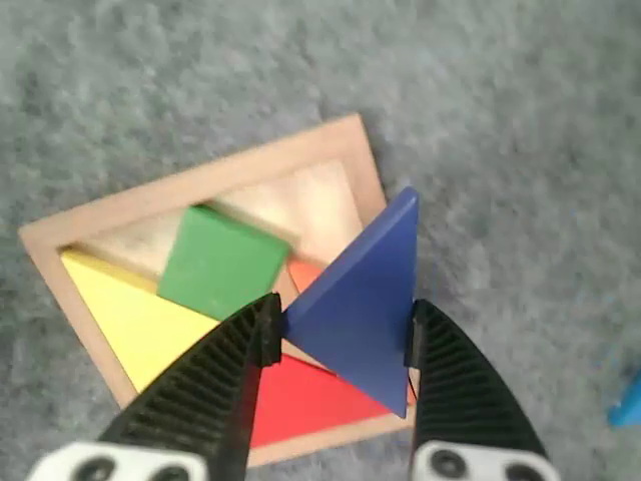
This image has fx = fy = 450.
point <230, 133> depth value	150 mm.
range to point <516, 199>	159 mm.
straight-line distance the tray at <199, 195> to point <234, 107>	31 mm.
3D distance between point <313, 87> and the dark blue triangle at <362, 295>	70 mm.
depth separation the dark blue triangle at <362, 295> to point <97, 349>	47 mm.
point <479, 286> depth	170 mm.
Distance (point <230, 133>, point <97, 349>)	94 mm.
